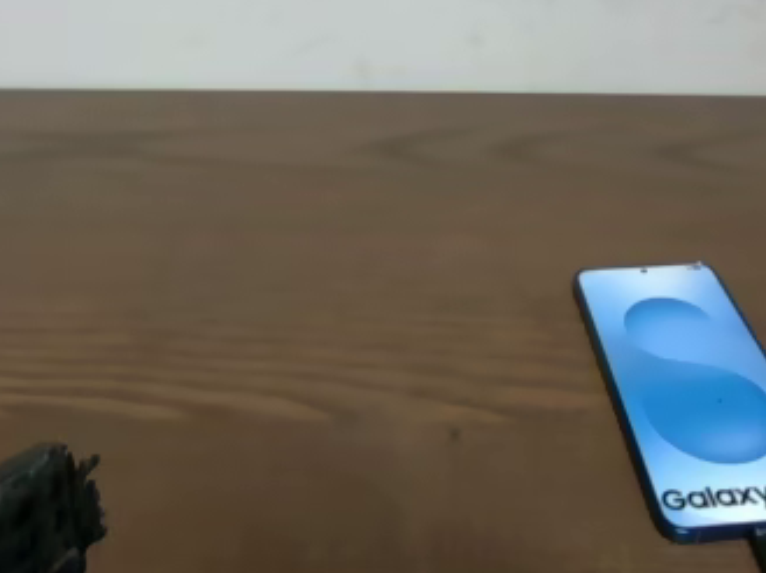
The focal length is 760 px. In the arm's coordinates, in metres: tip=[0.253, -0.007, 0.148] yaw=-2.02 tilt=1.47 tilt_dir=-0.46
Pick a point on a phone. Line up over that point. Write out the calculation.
Phone: pixel (722, 439)
Going straight down, the gripper lands: below the image
Offset right in the image ≈ 0.117 m
Offset up in the image ≈ 0.147 m
Image right, in the arm's axes = (cos(yaw), sin(yaw)) = (cos(-2.02), sin(-2.02)) = (-0.434, -0.901)
Image up, in the arm's axes = (-sin(yaw), cos(yaw)) = (0.901, -0.434)
Move = offset right × image right + offset up × image up = 0.117 × (-0.434, -0.901) + 0.147 × (0.901, -0.434) = (0.082, -0.169) m
Target = tip + move = (0.253, -0.007) + (0.082, -0.169) = (0.335, -0.176) m
Length of the move = √(0.082² + (-0.169)²) = 0.188 m
Lined up before the move (within 0.02 m)? 0.188 ≥ 0.02, so no
